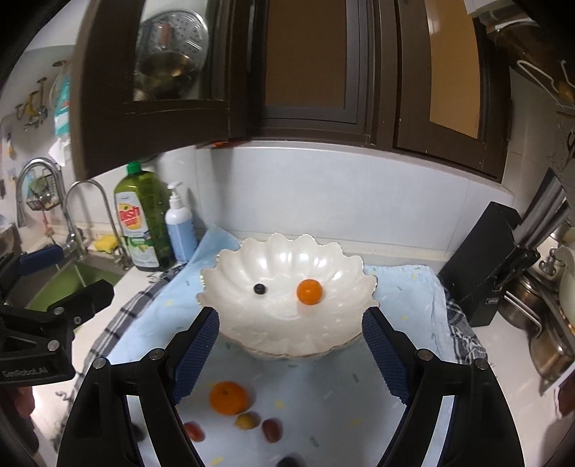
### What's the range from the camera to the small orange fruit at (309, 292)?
0.365 meters

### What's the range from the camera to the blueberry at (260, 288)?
0.392 meters

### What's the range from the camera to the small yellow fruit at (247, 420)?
0.194 meters

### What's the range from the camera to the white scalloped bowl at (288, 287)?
0.413 meters

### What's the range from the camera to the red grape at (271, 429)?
0.190 meters

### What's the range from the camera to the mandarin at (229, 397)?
0.206 meters

